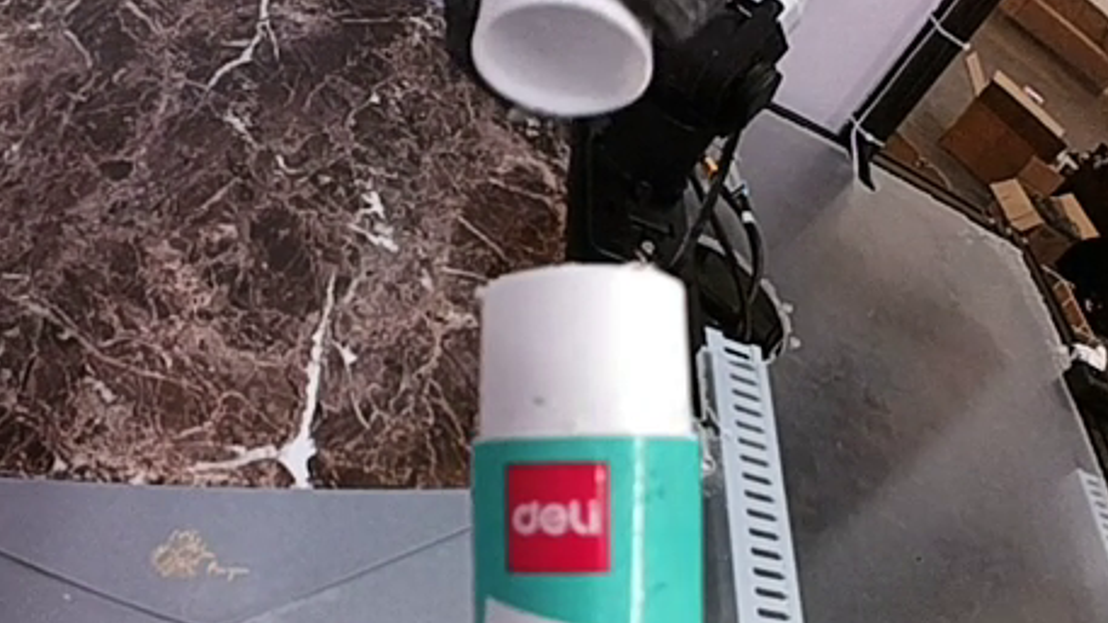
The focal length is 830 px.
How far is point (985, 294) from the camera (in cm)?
69.7
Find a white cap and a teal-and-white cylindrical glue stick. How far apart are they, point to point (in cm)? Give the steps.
White cap: at (587, 357), depth: about 7.6 cm
Teal-and-white cylindrical glue stick: at (587, 558), depth: about 7.2 cm
Gap across the image: about 1.8 cm
Depth gap = 7.6 - 7.2 = 0.4 cm
Straight-line distance = sqrt(gap across the image^2 + depth gap^2) = sqrt(1.8^2 + 0.4^2) = 1.8 cm
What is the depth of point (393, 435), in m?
0.34
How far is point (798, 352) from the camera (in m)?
0.50
